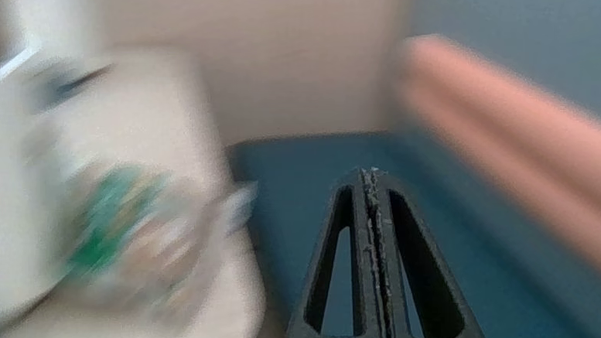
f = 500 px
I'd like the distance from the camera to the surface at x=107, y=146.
0.87 meters
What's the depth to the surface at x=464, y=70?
1.11 meters
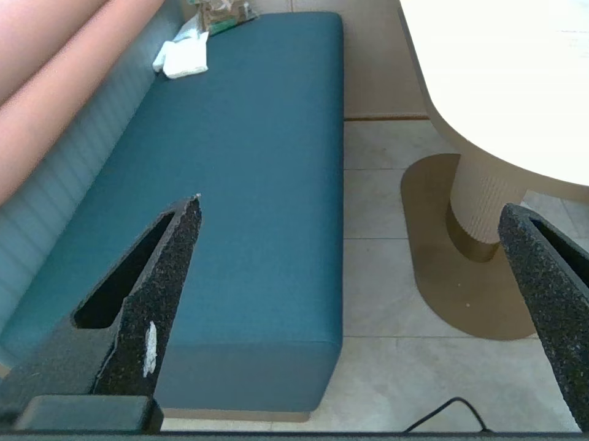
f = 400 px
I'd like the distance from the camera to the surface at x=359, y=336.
1.00 meters
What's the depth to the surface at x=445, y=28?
0.52 meters
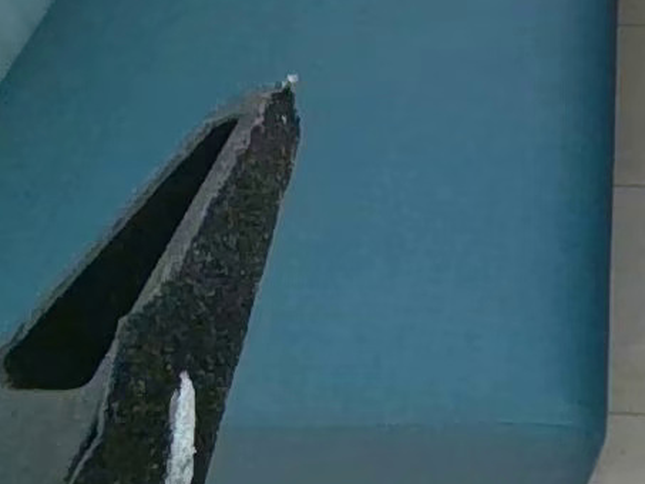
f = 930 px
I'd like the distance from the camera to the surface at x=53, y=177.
0.72 meters
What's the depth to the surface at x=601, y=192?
0.65 meters
